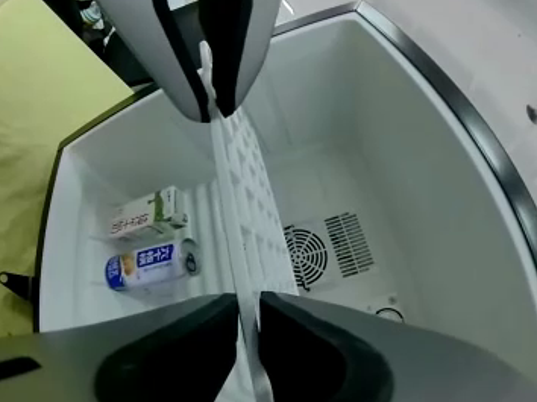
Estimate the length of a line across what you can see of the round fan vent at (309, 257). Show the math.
Real span ~ 7.7 cm
Edges: (302, 227), (315, 280)
Span in pixels = sqrt((315 - 302)**2 + (280 - 227)**2) = 55 px
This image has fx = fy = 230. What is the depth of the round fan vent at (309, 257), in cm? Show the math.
Distance = focal length * real span / span in pixels = 230 * 7.7 / 55 = 32.2 cm
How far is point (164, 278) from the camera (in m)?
0.252
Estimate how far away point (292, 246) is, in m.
0.319
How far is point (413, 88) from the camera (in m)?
0.154
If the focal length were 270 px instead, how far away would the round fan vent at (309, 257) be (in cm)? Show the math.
Distance = focal length * real span / span in pixels = 270 * 7.7 / 55 = 37.8 cm
